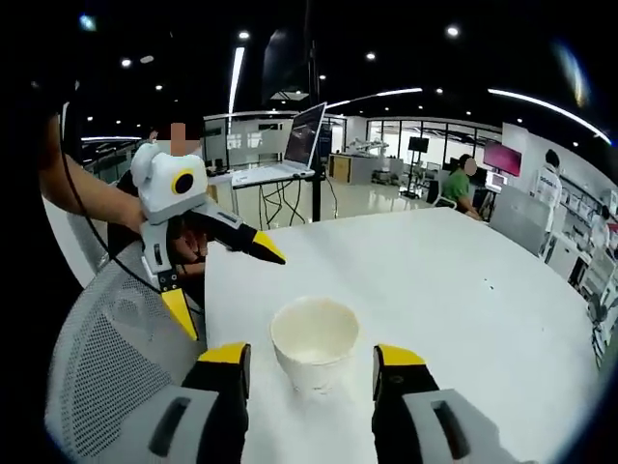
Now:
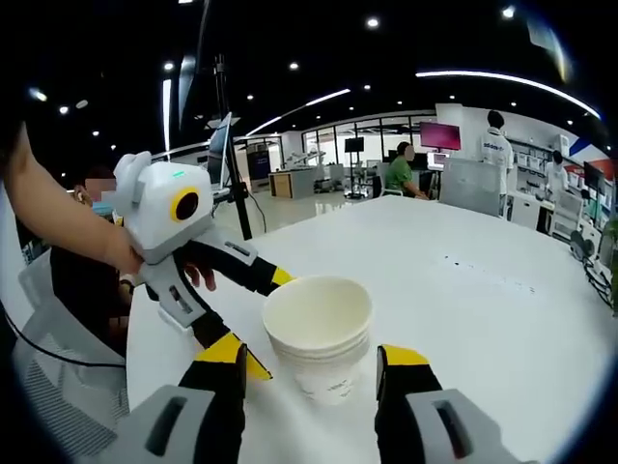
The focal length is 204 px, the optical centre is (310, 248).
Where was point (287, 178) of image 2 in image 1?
[347, 162]
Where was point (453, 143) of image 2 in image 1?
[513, 168]
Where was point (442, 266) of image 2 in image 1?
[480, 286]
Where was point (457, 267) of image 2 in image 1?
[490, 291]
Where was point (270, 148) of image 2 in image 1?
[334, 128]
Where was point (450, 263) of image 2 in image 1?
[485, 285]
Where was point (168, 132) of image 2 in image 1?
[234, 97]
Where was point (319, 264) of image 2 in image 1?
[387, 259]
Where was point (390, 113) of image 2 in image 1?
[458, 121]
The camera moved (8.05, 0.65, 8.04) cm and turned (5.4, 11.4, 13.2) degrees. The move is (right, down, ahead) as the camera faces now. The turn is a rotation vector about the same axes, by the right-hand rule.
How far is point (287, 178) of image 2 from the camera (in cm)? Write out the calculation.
Match in image 1: (347, 162)
Lens distortion: too large to triangulate
Depth ≈ 484.3 cm
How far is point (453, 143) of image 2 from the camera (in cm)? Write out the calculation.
Match in image 1: (513, 168)
Lens distortion: too large to triangulate
Depth ≈ 198.2 cm
